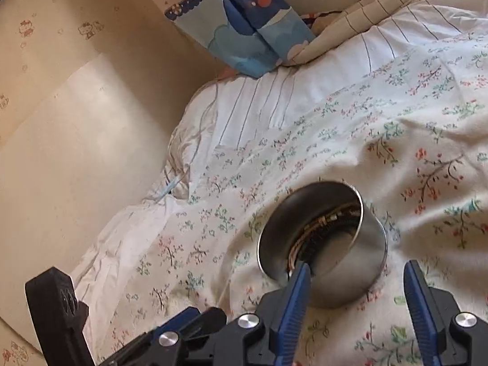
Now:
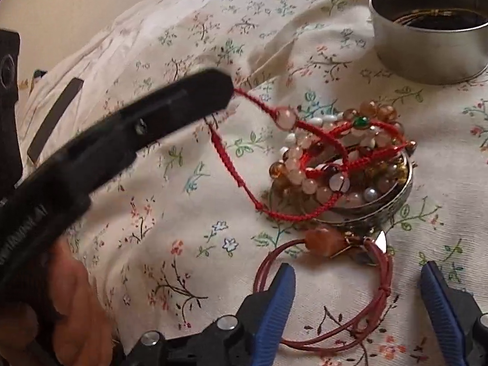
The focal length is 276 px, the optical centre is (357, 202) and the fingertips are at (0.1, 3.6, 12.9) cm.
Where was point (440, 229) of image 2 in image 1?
out of view
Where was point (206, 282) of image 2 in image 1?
out of view
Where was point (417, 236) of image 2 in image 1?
out of view
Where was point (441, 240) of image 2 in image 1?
out of view
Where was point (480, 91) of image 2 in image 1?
[372, 310]
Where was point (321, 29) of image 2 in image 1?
[246, 263]
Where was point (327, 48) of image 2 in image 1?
[252, 289]
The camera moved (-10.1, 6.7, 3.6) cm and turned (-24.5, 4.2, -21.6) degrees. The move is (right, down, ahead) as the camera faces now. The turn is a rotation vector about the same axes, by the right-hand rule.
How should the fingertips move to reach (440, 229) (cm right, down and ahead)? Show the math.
Same point in image 1: out of view, so can't triangulate
Depth: about 12.7 cm
Right of the camera: about 4.0 cm
Down from the camera: about 1.3 cm
From the fingertips = (right, down, depth) - fingertips = (4.0, 1.3, 12.7) - (0.1, 3.6, 12.9) = (3.9, -2.3, -0.2) cm
If I closed now, would that point be between the fingertips? no
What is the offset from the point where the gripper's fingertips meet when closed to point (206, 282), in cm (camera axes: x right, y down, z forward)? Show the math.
Same point in image 1: out of view, so can't triangulate
Depth: about 12.5 cm
Right of the camera: about -7.9 cm
Down from the camera: about 4.2 cm
From the fingertips = (right, down, depth) - fingertips = (-7.9, 4.2, 12.5) - (0.1, 3.6, 12.9) = (-8.0, 0.6, -0.4) cm
If I closed now, would that point be between the fingertips? no
